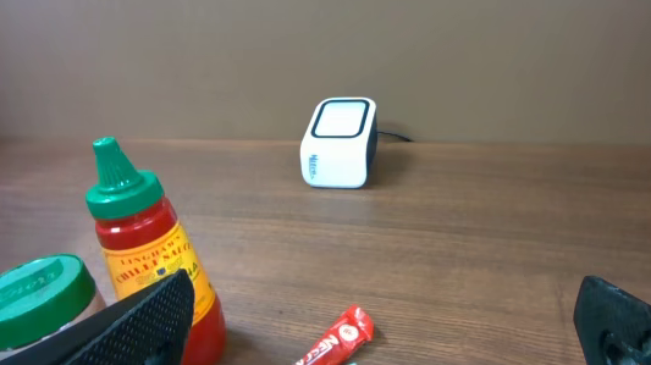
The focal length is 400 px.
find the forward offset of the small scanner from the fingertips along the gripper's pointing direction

About 409 mm.

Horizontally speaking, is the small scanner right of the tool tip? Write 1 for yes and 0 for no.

0

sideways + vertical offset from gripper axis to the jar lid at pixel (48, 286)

Left 229 mm, down 124 mm.

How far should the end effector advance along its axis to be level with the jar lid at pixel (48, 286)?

About 130 mm.

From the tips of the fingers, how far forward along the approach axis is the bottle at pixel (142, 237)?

About 121 mm.

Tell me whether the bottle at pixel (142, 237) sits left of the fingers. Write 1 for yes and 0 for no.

1

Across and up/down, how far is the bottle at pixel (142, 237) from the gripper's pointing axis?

Left 147 mm, down 76 mm.

